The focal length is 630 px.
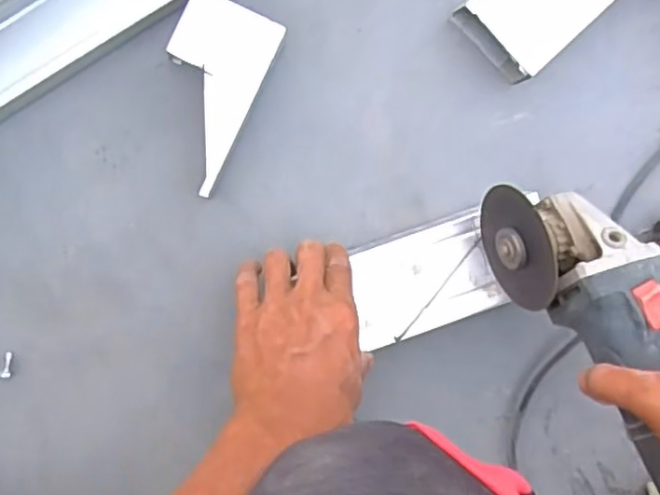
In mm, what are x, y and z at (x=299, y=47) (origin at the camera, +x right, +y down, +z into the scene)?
(-24, -162, 502)

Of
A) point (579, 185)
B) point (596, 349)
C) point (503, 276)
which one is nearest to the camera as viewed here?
point (596, 349)

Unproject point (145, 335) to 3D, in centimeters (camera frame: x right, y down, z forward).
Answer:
(-14.9, 7.1, 50.3)

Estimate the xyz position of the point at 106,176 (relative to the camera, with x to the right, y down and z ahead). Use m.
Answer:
(-0.180, -0.057, 0.493)

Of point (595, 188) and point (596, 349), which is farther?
point (595, 188)

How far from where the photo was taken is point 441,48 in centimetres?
51.9

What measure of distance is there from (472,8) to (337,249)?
0.212 m

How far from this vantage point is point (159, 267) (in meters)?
0.498

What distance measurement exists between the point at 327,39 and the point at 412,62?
72mm

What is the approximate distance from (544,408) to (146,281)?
1.133ft

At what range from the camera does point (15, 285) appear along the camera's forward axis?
490 mm

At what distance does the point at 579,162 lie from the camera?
536 millimetres

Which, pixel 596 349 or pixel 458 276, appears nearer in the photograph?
pixel 596 349

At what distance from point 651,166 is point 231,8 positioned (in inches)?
14.45

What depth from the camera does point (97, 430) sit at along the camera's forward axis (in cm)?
50.1

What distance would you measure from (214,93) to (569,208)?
264 mm

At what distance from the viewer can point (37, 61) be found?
1.951 feet

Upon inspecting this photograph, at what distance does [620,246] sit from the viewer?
426 millimetres

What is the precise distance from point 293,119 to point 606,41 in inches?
10.23

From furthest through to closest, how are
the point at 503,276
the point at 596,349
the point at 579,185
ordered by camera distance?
1. the point at 579,185
2. the point at 503,276
3. the point at 596,349

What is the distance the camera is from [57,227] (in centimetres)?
49.1

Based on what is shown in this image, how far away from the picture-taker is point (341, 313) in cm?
42.2
